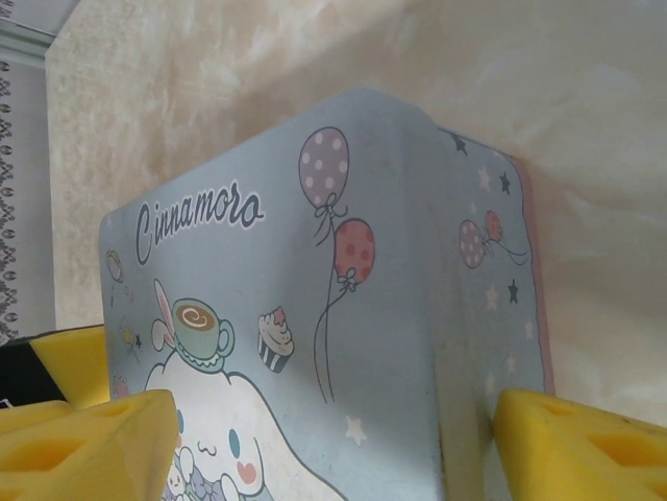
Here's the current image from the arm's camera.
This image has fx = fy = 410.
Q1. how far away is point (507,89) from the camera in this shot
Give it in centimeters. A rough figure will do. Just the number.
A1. 13

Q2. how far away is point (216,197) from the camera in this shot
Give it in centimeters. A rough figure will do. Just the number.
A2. 12

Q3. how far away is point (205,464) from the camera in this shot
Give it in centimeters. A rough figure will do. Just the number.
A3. 13

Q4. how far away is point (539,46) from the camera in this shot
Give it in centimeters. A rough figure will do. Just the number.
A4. 13

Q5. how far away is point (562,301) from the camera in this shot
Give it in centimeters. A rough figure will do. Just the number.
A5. 12

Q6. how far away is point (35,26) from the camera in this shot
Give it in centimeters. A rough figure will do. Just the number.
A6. 56

